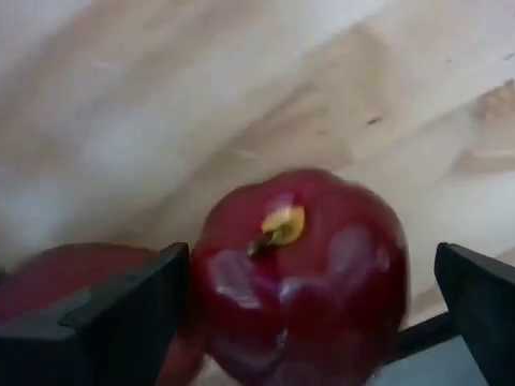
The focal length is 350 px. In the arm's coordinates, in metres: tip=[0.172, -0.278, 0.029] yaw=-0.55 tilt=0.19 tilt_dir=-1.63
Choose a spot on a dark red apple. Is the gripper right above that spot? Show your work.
Dark red apple: pixel (302, 272)
Going straight down, the gripper lands at: (315, 257)
Error right in the picture ≈ -0.006 m
Error up in the picture ≈ 0.010 m (measured in the arm's xy plane; from this camera angle, the point appears below the landing spot)
Picture right, in the arm's axes = (cos(yaw), sin(yaw)) = (cos(-0.55), sin(-0.55)) = (0.853, -0.523)
Picture up, in the arm's axes = (-sin(yaw), cos(yaw)) = (0.523, 0.853)
Move = error right · picture right + error up · picture up = -0.006 · (0.853, -0.523) + 0.010 · (0.523, 0.853) = (0.000, 0.012) m
Goal = tip + move = (0.172, -0.278) + (0.000, 0.012) = (0.172, -0.266) m
Length of the move = √(0.000² + 0.012²) = 0.012 m
Lined up (within 0.02 m)? 0.012 < 0.02, so yes
